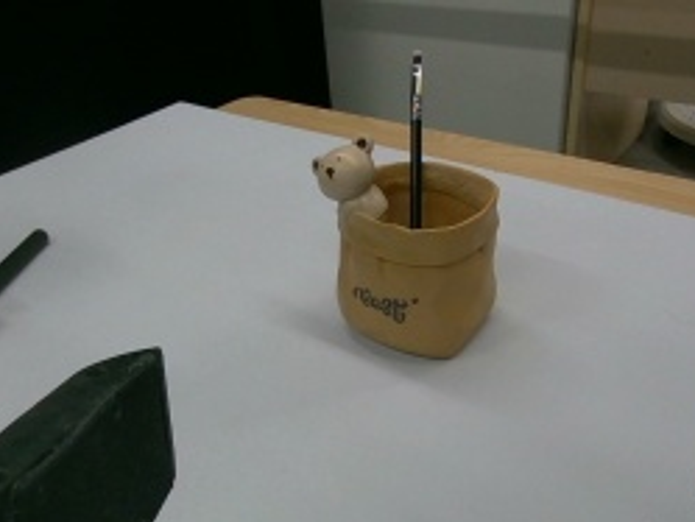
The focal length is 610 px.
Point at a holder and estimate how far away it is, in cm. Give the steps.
Location: (417, 272)
Edges: (342, 257), (492, 263)
Size in pixels = √((492 - 342)² + (263 - 257)²) = 150 px
Physical size ≈ 7.4 cm
Distance from the camera = focal length × physical size / size in pixels = 610 × 7.4 / 150 = 30.1 cm
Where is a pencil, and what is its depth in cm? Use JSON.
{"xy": [417, 132], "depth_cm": 31.6}
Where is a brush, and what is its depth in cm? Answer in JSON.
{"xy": [4, 272], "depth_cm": 40.7}
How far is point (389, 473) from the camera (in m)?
0.260
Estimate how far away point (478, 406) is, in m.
0.286
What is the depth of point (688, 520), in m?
0.230
